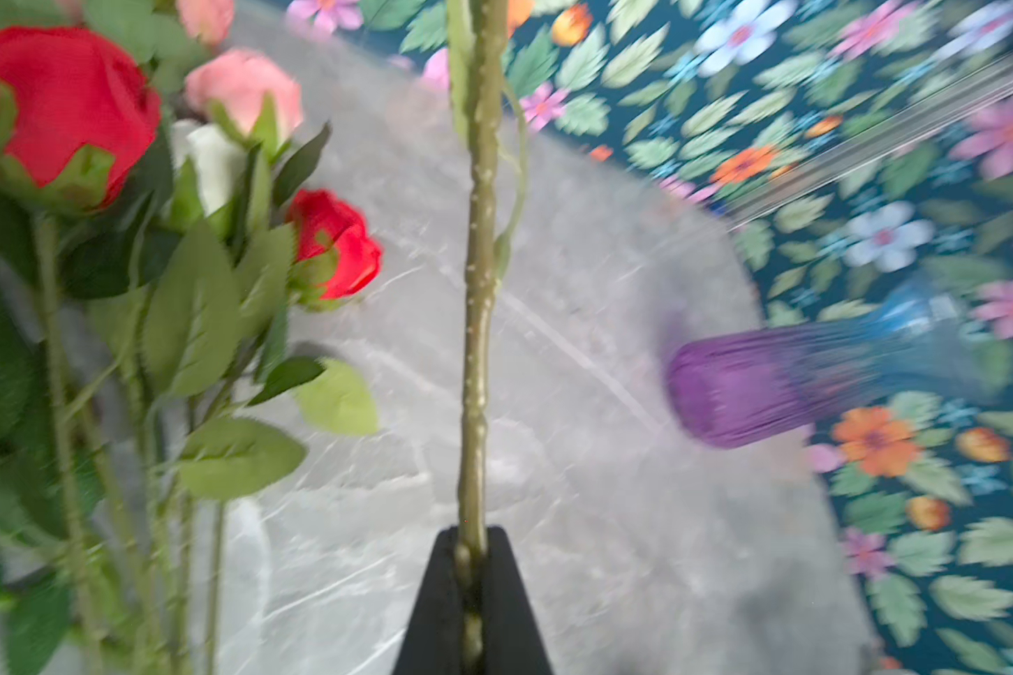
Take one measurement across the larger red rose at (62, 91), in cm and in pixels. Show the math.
Physical size ≈ 5.4 cm
Edge pixels: (35, 187), (81, 28)
Size in pixels = √((81 - 35)² + (187 - 28)²) = 166 px
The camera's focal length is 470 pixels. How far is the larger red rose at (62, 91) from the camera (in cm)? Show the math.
Depth = focal length × physical size / size in pixels = 470 × 5.4 / 166 = 15.3 cm
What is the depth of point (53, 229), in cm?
17.1
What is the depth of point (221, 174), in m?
0.23
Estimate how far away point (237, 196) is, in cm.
23.1
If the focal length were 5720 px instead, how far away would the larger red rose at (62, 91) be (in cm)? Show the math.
Depth = focal length × physical size / size in pixels = 5720 × 5.4 / 166 = 186.1 cm
